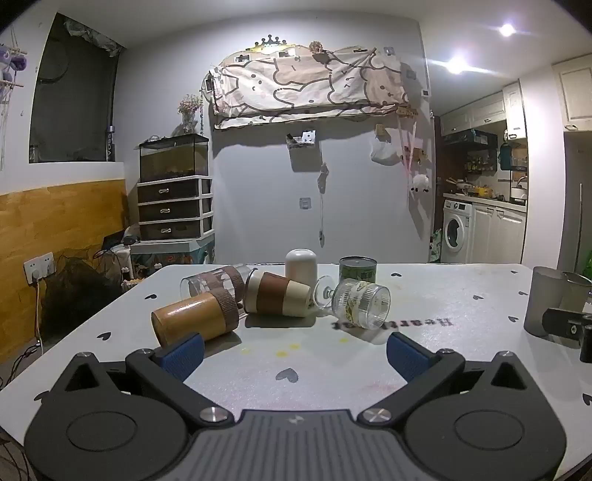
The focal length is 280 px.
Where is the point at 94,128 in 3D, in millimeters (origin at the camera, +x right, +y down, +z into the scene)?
(-1087, -767, 1054)

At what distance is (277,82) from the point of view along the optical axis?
1112mm

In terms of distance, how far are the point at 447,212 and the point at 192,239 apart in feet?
9.536

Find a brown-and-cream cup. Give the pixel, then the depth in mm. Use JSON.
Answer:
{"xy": [278, 300], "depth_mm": 456}

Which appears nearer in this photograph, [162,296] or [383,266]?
[162,296]

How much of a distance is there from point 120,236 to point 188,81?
2.983ft

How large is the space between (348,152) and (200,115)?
77.2cm

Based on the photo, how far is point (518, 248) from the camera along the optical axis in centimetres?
167.6

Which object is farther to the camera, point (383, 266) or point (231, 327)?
point (383, 266)

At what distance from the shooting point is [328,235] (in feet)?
4.458

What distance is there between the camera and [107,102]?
3.637 ft

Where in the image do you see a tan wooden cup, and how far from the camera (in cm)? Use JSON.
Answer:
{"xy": [192, 318], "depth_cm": 36.5}

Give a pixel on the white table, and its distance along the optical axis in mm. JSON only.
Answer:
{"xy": [444, 296], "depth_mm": 543}

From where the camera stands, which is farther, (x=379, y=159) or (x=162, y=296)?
(x=379, y=159)

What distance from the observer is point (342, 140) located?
1211mm

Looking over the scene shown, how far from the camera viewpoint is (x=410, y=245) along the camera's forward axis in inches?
52.80

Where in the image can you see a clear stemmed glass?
[363,303]

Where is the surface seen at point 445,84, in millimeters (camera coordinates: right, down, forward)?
(1380, -1703, 1829)

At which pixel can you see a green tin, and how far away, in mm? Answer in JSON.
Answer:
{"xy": [357, 268], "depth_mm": 493}

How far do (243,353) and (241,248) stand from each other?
1.061 metres

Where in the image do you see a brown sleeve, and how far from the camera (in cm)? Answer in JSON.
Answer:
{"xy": [235, 281], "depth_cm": 49.8}

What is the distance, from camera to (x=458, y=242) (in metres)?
2.675

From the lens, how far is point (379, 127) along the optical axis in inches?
46.03
